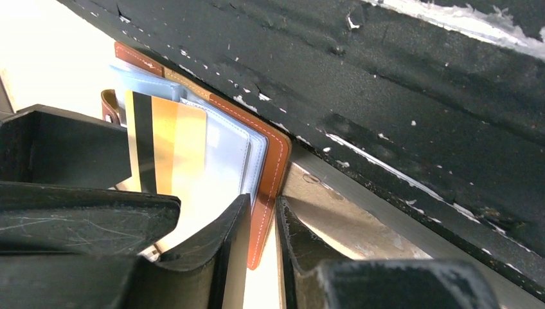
The point at (127,212) is how far from the camera? From the viewpoint of this photo, the point at (127,212) is 102 mm away.
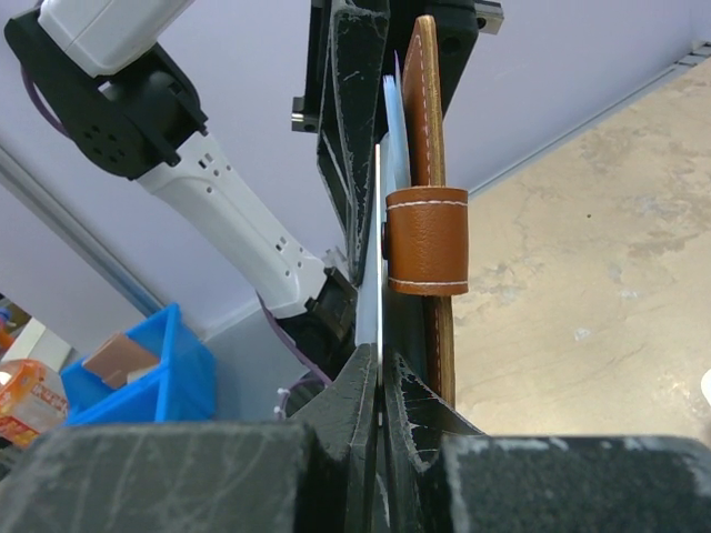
The point at (306,38) is how far from the camera? From the viewpoint of this photo, the point at (306,38) is 681 mm away.
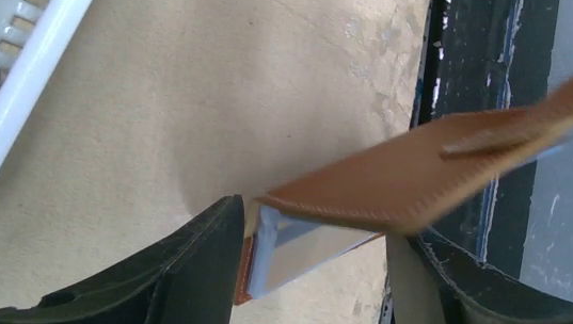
The point at (118,67) is how far from the camera? From the viewpoint of this photo, the point at (118,67) is 186 mm away.
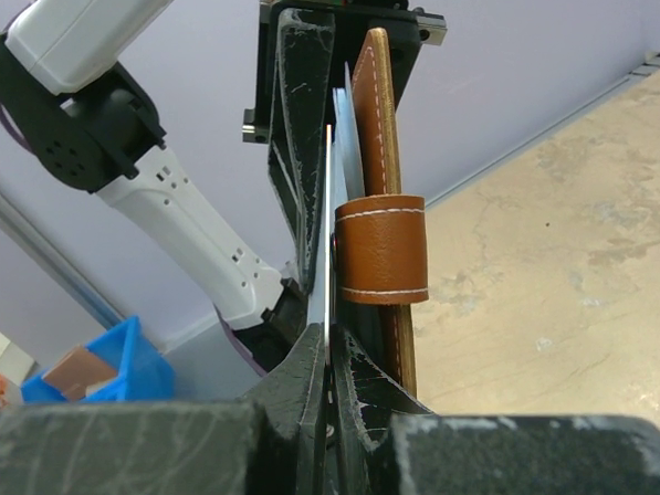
The point at (331,350) is how far from the camera? From the viewpoint of this photo, the point at (331,350) is 116 mm away.
